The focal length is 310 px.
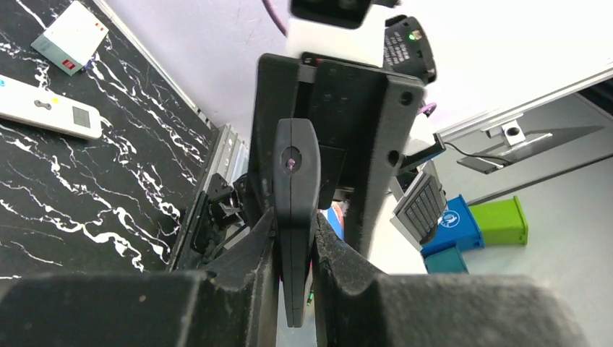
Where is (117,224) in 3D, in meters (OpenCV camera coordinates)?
(-0.253, 0.066, 0.427)

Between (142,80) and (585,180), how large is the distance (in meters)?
3.472

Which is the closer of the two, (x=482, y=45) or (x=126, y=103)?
(x=126, y=103)

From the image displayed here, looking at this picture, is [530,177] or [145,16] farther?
[530,177]

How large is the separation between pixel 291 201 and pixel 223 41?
67.2 cm

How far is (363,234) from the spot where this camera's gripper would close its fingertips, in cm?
4.0

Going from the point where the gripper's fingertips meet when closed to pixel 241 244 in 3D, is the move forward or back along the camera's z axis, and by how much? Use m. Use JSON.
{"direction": "back", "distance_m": 0.051}

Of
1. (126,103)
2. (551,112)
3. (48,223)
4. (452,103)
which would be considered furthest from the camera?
(551,112)

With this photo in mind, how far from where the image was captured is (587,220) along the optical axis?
8.041 feet

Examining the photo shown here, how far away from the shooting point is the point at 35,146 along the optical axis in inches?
14.56

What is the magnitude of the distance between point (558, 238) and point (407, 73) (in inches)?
118.18

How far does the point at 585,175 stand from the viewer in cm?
270.3

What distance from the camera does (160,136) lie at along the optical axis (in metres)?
0.576

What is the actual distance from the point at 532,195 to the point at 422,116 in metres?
2.942

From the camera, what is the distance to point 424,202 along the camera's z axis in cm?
87.1

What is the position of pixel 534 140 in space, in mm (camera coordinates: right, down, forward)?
(571, -88, 754)

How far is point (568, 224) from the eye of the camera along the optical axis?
247.9 centimetres

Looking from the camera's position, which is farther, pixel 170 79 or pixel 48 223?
pixel 170 79

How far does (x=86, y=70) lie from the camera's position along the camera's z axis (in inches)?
18.67

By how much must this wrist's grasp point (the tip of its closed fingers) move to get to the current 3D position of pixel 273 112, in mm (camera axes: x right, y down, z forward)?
(-12, -51, 16)

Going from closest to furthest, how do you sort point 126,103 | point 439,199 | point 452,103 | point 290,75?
1. point 290,75
2. point 126,103
3. point 452,103
4. point 439,199

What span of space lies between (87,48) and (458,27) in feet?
2.289

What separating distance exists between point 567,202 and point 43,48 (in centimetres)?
341.5

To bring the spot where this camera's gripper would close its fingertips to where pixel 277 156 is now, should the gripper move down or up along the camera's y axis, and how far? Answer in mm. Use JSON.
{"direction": "up", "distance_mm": 24}

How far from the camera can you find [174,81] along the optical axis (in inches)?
28.38

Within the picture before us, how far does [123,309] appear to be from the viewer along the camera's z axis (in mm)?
31

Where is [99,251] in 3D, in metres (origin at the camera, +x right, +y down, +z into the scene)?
(-0.253, 0.095, 0.389)
